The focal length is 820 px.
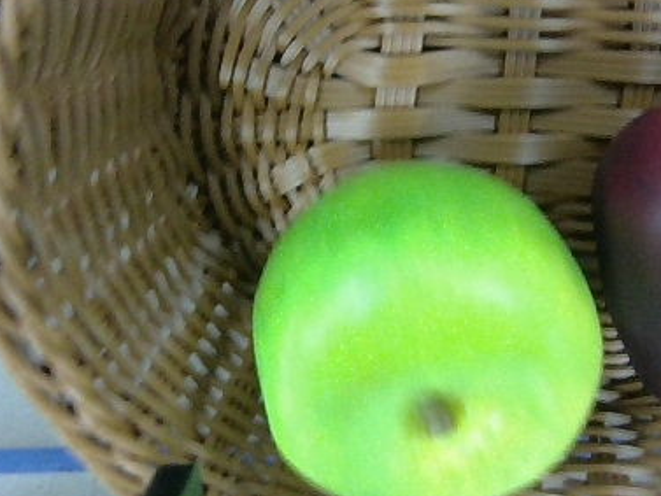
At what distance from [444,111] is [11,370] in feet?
0.410

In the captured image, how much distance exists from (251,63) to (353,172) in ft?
0.134

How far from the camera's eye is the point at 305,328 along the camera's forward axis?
6.86 inches

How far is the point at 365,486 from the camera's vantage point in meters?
0.187

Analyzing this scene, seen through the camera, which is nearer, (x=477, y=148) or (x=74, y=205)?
(x=74, y=205)

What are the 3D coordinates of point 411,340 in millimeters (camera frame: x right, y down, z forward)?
(17, 19, 168)

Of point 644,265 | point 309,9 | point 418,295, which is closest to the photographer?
point 418,295

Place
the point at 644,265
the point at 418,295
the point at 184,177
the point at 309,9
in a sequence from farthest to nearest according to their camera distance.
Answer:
the point at 184,177, the point at 309,9, the point at 644,265, the point at 418,295

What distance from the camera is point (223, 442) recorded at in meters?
0.218

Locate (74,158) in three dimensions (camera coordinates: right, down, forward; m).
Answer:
(-0.058, -0.021, 0.190)

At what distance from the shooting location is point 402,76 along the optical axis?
218 millimetres

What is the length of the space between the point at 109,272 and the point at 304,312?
2.18 inches

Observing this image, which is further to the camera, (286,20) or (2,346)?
(286,20)

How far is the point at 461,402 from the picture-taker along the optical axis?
0.173 metres

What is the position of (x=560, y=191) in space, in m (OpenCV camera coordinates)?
(0.066, -0.016, 0.231)

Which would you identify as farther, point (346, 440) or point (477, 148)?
point (477, 148)

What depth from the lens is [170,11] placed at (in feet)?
0.677

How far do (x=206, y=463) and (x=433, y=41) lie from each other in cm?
12.4

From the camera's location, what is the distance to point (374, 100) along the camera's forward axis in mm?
222

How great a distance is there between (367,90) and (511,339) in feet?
0.281

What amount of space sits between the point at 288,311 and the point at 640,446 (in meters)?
0.130

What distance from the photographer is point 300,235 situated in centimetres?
18.4

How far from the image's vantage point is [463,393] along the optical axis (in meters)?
0.172
